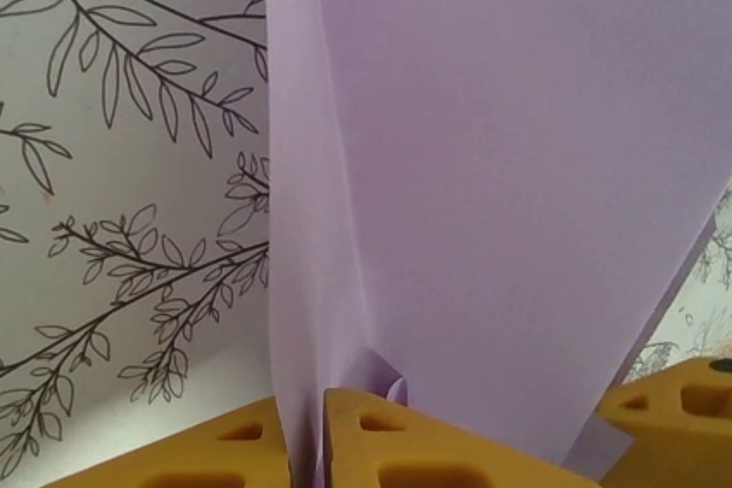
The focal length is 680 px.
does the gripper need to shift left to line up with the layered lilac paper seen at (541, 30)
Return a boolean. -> false
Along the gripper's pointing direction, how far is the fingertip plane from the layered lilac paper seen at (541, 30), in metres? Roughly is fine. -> 0.03 m
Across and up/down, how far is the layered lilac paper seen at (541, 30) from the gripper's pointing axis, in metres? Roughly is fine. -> 0.03 m to the right, 0.05 m up
